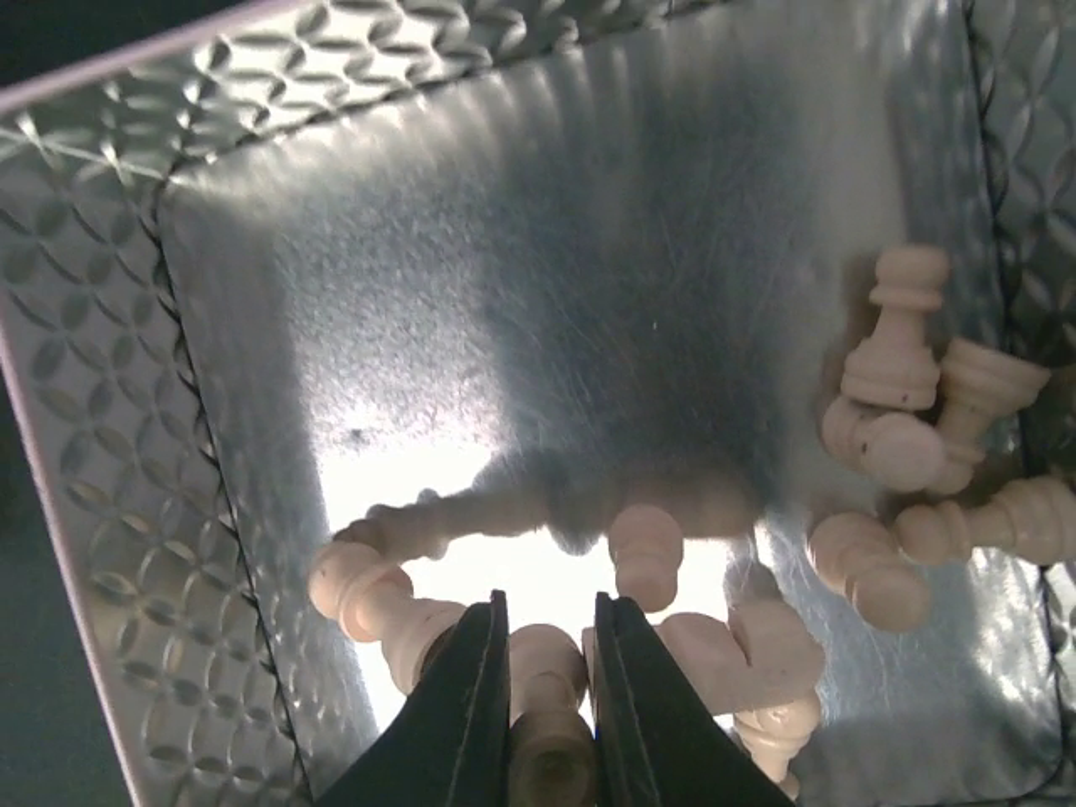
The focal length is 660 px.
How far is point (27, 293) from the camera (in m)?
0.112
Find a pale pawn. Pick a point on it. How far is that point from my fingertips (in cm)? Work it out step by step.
Where the fingertips would meet: pixel (550, 634), depth ≈ 9.6 cm
Pale pawn: pixel (891, 374), depth ≈ 11.5 cm
Forward = object depth - fingertip depth = 11.5 - 9.6 = 1.9 cm
Right of the fingertips ≈ 6.0 cm
Down from the fingertips ≈ -3.9 cm
Total distance = √(forward² + right² + down²) = √(1.9² + 6.0² + (-3.9)²) = 7.4 cm
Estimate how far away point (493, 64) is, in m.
0.130
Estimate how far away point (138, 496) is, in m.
0.129
